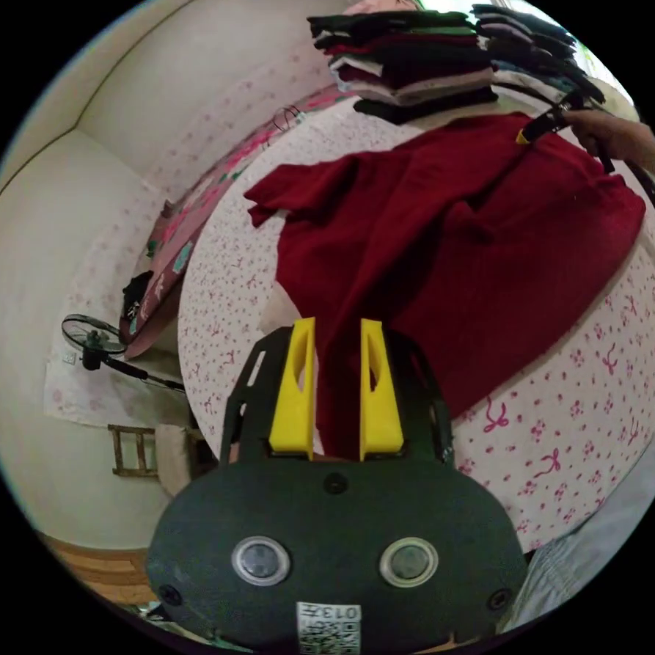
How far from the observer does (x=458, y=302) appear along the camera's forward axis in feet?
0.59

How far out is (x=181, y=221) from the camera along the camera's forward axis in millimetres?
1383

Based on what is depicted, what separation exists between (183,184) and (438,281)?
3224mm

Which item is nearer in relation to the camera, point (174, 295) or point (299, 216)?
point (299, 216)

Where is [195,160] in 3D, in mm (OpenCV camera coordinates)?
(-1678, -2047, 1738)

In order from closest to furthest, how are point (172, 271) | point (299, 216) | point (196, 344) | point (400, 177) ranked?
point (400, 177) → point (299, 216) → point (196, 344) → point (172, 271)

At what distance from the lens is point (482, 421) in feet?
0.49

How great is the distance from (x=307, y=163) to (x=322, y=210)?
0.29 m

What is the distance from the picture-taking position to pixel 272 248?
375mm

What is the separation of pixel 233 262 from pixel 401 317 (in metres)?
0.40

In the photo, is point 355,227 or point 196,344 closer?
point 355,227

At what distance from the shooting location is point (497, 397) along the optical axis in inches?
5.81

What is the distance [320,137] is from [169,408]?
189.4 cm

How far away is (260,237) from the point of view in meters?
0.41

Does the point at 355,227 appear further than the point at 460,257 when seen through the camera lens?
Yes

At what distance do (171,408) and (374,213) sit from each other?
1.83 m

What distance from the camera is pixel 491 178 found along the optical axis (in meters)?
0.18

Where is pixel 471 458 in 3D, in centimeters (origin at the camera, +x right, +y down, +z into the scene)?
(13.4, 12.6, 14.2)

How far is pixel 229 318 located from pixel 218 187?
1334 mm

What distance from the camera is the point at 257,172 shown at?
606mm

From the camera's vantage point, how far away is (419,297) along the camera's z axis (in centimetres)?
20.0

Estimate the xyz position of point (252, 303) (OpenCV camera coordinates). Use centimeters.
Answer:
(-13.2, -4.2, 35.0)

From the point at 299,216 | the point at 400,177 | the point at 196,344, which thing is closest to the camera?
the point at 400,177
